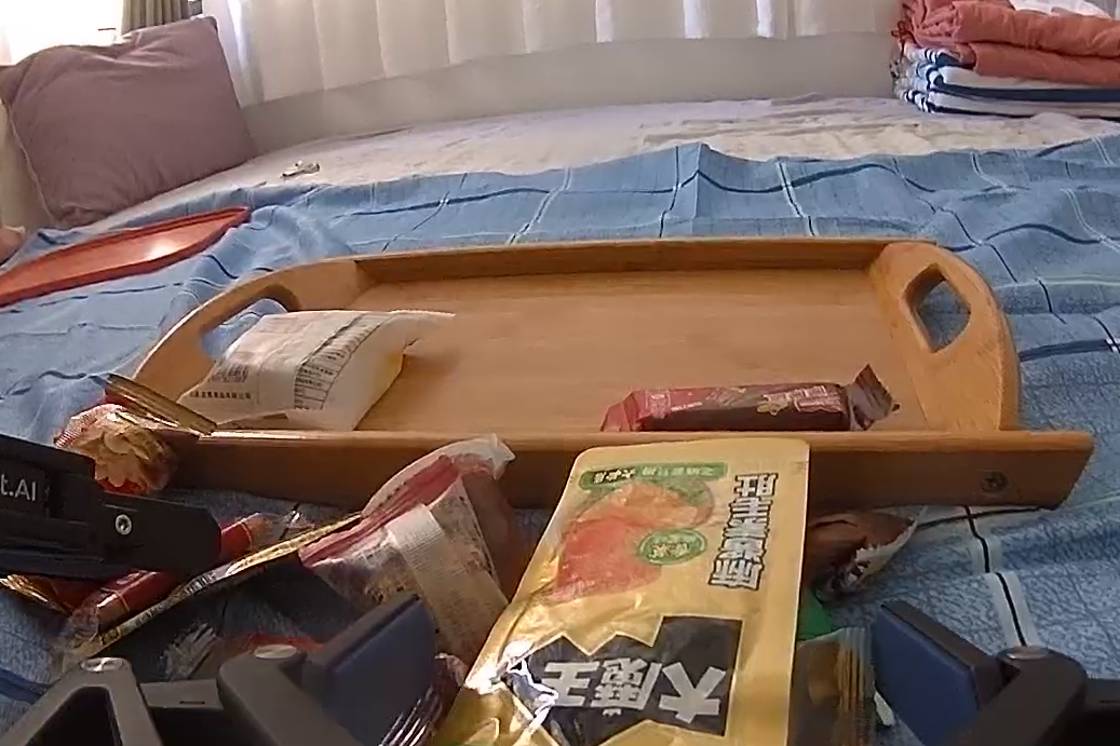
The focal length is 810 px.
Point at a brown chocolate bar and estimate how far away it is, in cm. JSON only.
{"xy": [784, 403], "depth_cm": 25.4}
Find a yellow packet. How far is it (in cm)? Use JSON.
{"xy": [634, 680], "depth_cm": 13.9}
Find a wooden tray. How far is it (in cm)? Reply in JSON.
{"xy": [556, 329], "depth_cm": 37.5}
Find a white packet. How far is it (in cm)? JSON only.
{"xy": [316, 369], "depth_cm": 28.9}
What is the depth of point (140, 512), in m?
0.16
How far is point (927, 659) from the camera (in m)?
0.10
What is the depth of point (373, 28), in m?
1.62
